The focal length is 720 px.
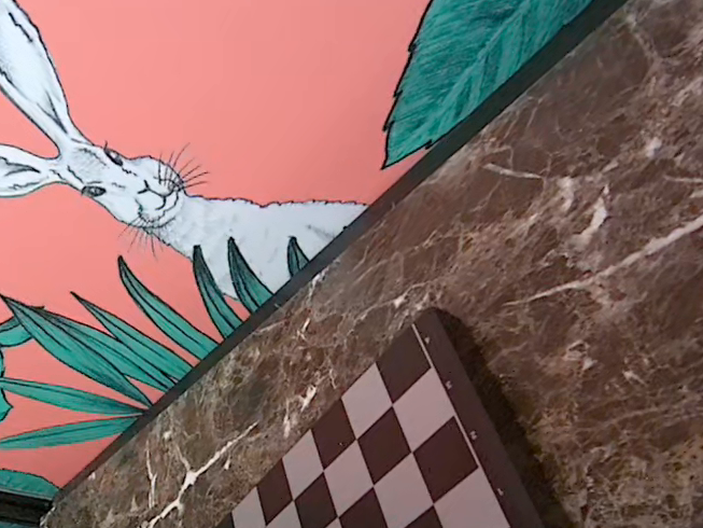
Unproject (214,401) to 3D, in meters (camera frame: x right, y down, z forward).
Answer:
(-0.122, 0.113, 0.620)

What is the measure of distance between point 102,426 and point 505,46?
531 millimetres

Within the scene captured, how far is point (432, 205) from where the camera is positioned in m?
0.499

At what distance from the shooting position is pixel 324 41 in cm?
48.0

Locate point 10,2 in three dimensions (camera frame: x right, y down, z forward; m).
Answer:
(-0.202, -0.142, 0.421)

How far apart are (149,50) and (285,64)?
3.41 inches

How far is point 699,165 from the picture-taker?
379 millimetres

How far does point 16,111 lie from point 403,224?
26.8 cm

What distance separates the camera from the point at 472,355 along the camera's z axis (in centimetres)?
43.3

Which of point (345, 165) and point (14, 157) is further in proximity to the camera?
point (345, 165)

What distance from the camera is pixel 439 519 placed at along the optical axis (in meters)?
0.374

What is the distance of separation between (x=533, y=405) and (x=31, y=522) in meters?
0.736

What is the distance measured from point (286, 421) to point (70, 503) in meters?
0.399

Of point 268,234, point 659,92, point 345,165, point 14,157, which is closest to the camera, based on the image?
point 659,92

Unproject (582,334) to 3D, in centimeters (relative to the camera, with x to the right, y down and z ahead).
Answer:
(11.0, 3.6, 38.9)

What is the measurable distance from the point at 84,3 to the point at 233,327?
12.34 inches

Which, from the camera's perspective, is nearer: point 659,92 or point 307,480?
point 659,92

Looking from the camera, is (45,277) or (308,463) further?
(45,277)

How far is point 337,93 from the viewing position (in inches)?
20.03

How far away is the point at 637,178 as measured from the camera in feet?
1.309

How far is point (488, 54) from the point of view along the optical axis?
50.8cm

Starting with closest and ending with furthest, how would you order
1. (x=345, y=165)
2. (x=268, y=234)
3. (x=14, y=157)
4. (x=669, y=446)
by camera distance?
(x=669, y=446) < (x=14, y=157) < (x=345, y=165) < (x=268, y=234)

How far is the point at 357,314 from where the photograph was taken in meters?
0.517
